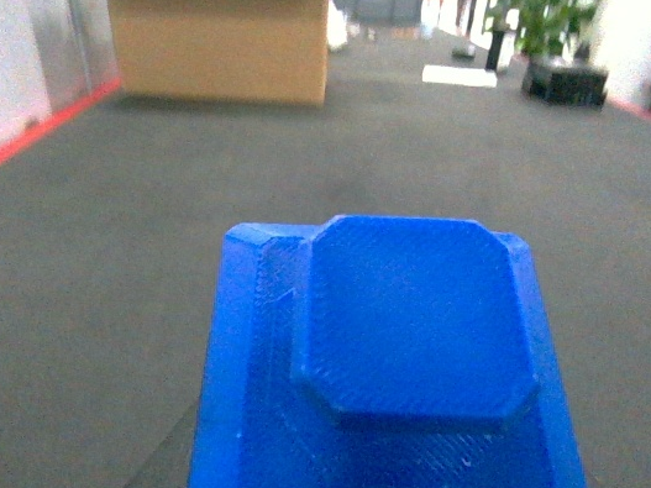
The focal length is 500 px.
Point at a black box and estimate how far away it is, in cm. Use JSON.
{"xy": [557, 79], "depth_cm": 118.8}
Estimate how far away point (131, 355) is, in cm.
41.4
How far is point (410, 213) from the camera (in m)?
0.678
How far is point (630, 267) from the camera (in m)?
0.570
